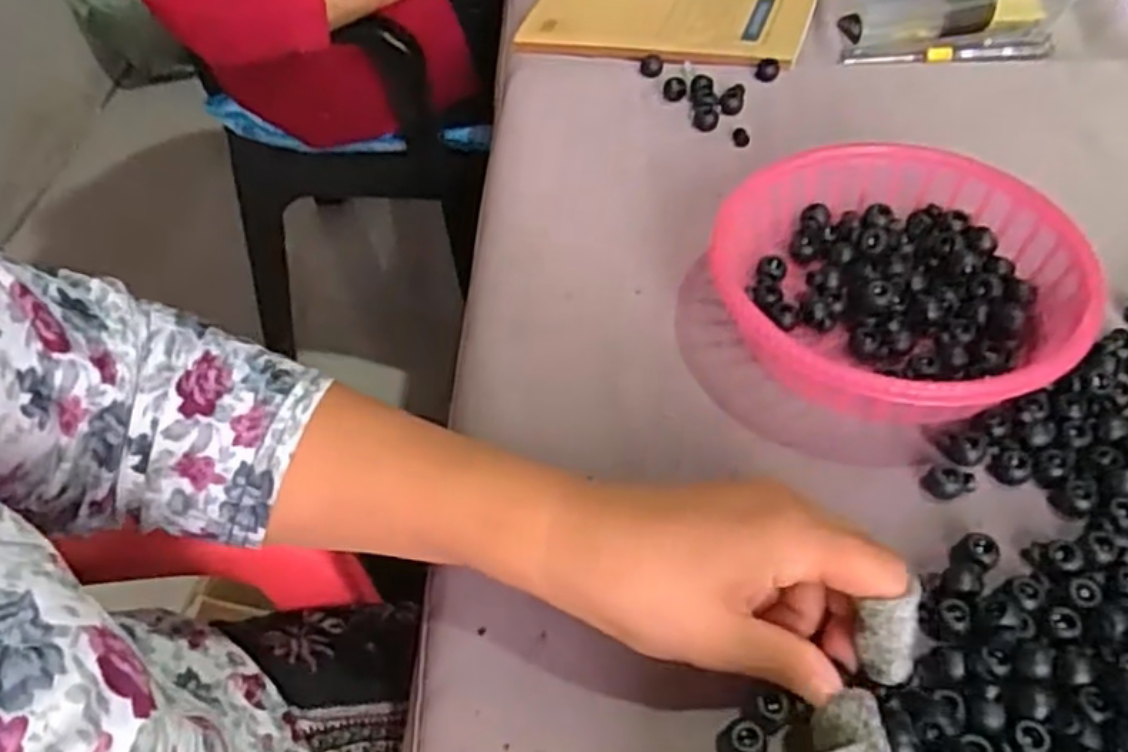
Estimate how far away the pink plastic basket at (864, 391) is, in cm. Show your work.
Opposite edges: (711, 284), (1107, 284)
Actual span ≈ 19.5 cm
Span in pixels = 1107 - 711 = 396 px
Focal length ≈ 870 px
Depth = focal length · actual span / span in pixels = 870 · 19.5 / 396 = 42.8 cm
